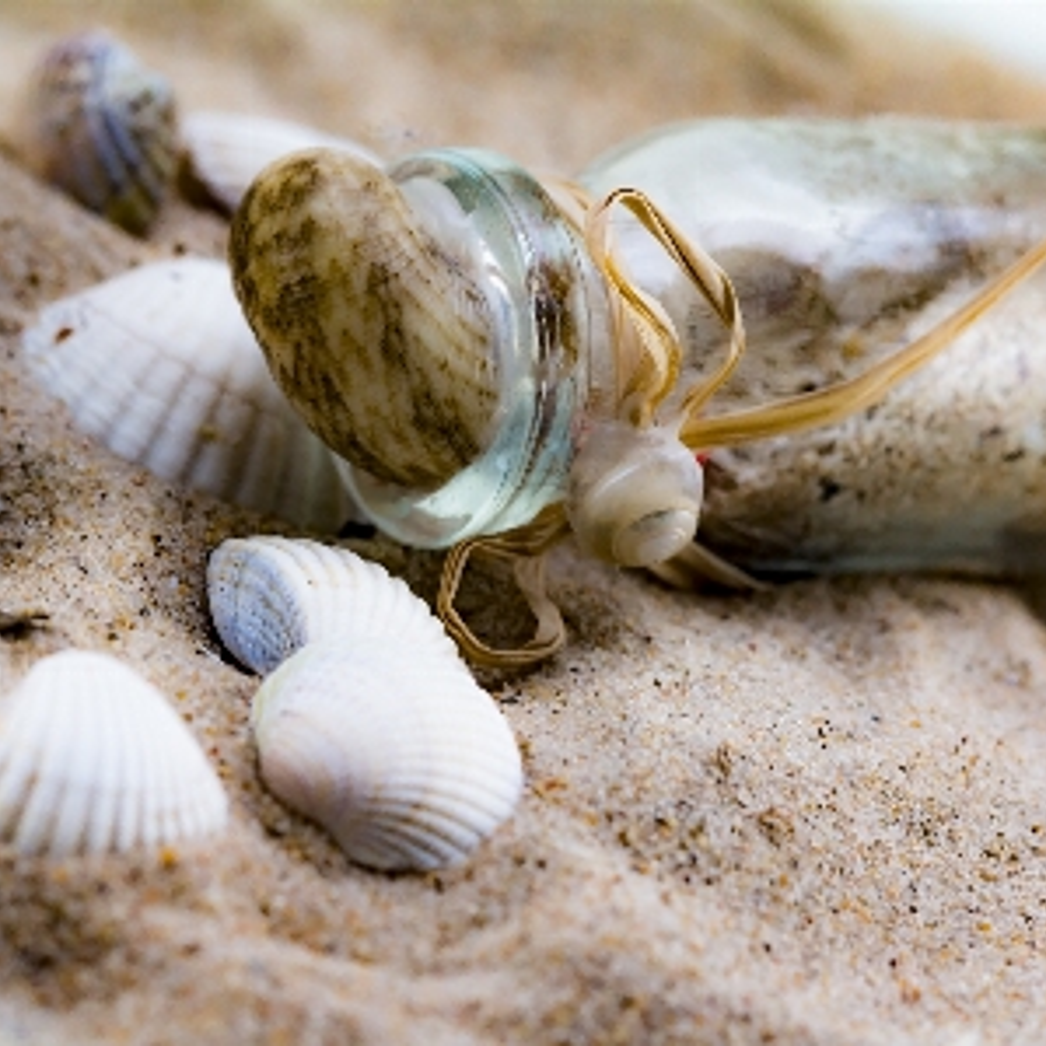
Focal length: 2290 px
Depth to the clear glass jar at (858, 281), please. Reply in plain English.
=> I'd estimate 8.7 inches.
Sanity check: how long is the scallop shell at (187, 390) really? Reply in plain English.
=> Somewhere around 1.3 inches.
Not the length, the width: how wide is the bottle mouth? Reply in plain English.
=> Around 1.3 inches across.
